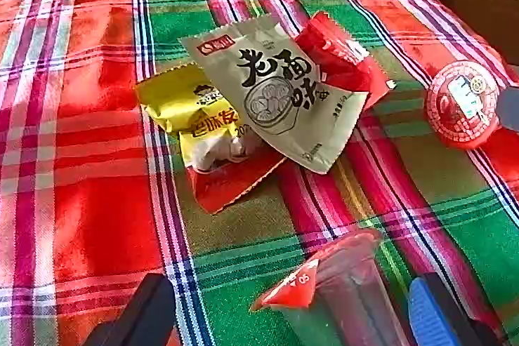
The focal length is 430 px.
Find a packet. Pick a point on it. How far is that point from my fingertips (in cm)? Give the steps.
Where the fingertips would meet: at (293, 278), depth ≈ 13.1 cm
Packet: at (227, 158), depth ≈ 17.1 cm
Forward = object depth − fingertip depth = 17.1 − 13.1 = 4.0 cm
Right of the fingertips ≈ -2.6 cm
Down from the fingertips ≈ -3.8 cm
Total distance = √(forward² + right² + down²) = √(4.0² + (-2.6)² + (-3.8)²) = 6.1 cm
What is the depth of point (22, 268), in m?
0.131
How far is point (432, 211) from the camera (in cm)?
18.8
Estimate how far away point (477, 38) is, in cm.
32.1
